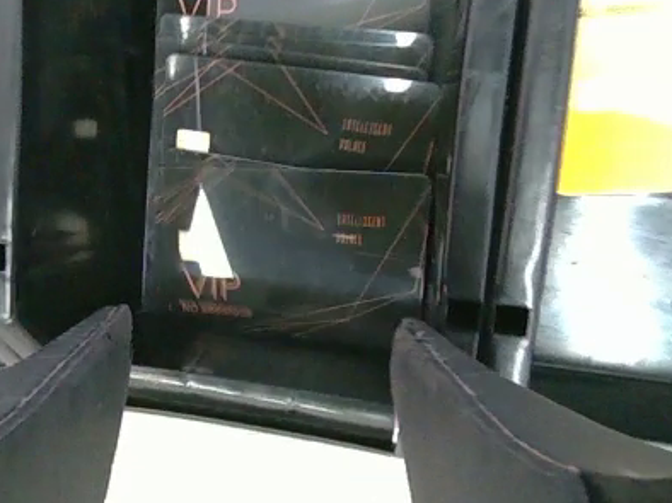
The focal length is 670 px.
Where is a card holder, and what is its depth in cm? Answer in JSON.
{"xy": [261, 249], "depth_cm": 21.7}
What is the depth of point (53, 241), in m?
0.179
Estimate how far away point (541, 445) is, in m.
0.078
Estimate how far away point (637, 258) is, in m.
0.201
